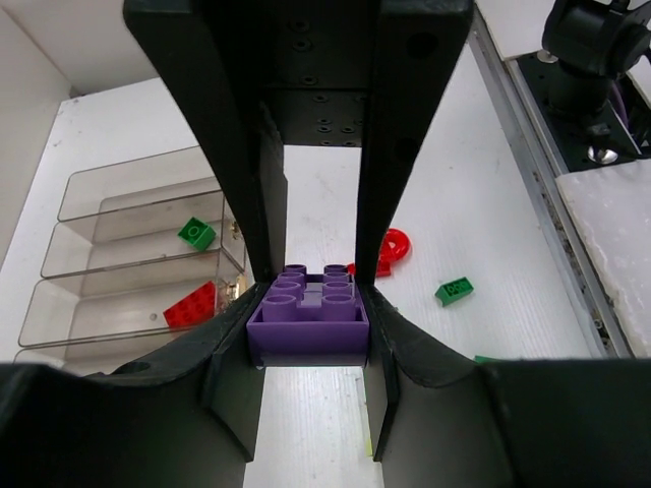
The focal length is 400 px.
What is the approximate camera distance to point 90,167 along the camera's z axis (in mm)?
613

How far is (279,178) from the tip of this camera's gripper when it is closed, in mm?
48

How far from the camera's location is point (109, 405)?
0.147 ft

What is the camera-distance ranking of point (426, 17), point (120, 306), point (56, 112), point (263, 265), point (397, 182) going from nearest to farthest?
point (426, 17) → point (397, 182) → point (263, 265) → point (120, 306) → point (56, 112)

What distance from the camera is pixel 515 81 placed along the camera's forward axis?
20.35 inches

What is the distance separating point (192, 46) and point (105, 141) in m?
0.644

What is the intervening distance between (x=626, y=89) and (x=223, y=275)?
1.743 ft

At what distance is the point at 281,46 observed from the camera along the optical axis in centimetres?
11.2

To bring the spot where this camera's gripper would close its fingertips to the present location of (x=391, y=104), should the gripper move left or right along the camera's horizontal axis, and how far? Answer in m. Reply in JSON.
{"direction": "right", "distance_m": 0.022}

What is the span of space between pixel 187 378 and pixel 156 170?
1.741ft

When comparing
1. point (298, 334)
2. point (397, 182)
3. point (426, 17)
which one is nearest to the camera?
point (426, 17)

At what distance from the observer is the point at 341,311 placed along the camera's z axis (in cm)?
10.8

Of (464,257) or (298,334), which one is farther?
(464,257)

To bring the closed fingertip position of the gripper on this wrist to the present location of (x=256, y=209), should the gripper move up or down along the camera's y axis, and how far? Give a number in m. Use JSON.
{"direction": "up", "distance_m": 0.030}

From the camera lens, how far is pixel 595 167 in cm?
43.9

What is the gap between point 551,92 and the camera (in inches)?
18.43

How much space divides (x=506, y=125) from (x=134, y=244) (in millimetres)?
502

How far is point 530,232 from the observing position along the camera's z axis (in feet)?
1.388

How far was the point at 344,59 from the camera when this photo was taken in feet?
0.382

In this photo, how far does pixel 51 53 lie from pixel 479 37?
2.386 ft

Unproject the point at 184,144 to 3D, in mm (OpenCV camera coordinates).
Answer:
(-214, -156, 589)

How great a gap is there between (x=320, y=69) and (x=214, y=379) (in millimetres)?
94

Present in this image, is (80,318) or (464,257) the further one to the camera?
(80,318)

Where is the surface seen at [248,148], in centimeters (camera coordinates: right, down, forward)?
(-2.4, -3.0, 12.0)

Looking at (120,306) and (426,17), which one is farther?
(120,306)

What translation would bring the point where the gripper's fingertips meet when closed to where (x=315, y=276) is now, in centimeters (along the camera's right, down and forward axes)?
(0.1, -0.6, 0.7)

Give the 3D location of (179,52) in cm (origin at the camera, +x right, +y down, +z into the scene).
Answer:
(-3.5, -4.7, 9.4)
